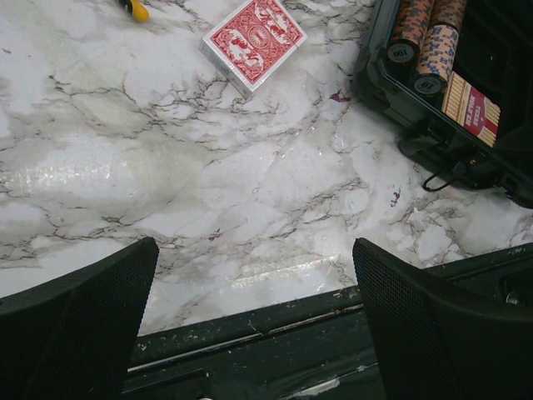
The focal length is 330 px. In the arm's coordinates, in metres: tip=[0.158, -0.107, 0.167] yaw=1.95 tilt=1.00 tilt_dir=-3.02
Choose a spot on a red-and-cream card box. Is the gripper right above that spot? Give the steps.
Red-and-cream card box: at (258, 37)
Where the gripper would land: (197, 236)
Offset right in the image ≈ 0.049 m
Offset up in the image ≈ 0.188 m
Image right, in the arm's axes = (cos(yaw), sin(yaw)) = (cos(1.95), sin(1.95)) = (-0.370, 0.929)
Image up, in the arm's axes = (-sin(yaw), cos(yaw)) = (-0.929, -0.370)
Move = offset right × image right + offset up × image up = 0.049 × (-0.370, 0.929) + 0.188 × (-0.929, -0.370) = (-0.193, -0.024) m
Goal = tip + move = (0.158, -0.107) + (-0.193, -0.024) = (-0.035, -0.131) m
Distance to move = √((-0.193)² + (-0.024)²) = 0.194 m
Lined up (within 0.02 m)? 0.194 ≥ 0.02, so no
